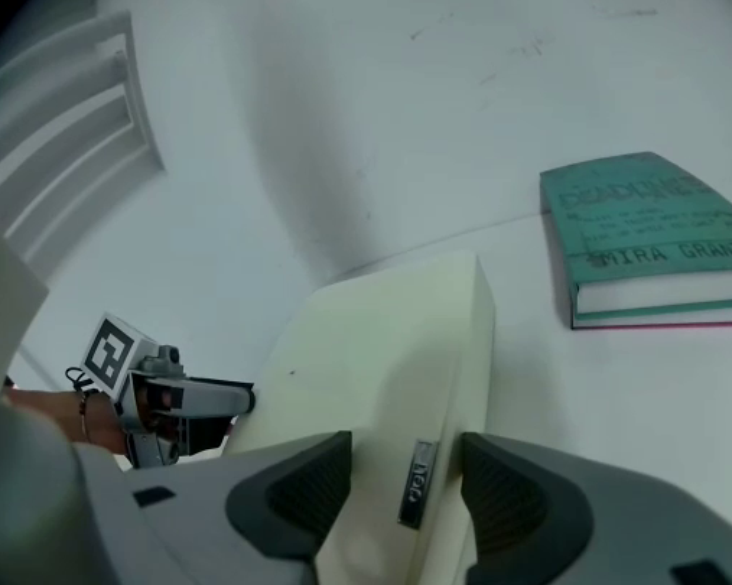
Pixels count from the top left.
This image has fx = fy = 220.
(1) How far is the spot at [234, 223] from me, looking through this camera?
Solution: I'd say 76.6cm.
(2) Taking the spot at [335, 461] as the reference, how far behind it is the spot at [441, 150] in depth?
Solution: by 22.6cm
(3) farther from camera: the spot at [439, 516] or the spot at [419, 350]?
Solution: The more distant is the spot at [419, 350].
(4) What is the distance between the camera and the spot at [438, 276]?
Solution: 13.4cm.
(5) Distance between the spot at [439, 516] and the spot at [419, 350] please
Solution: I'd say 8.1cm.
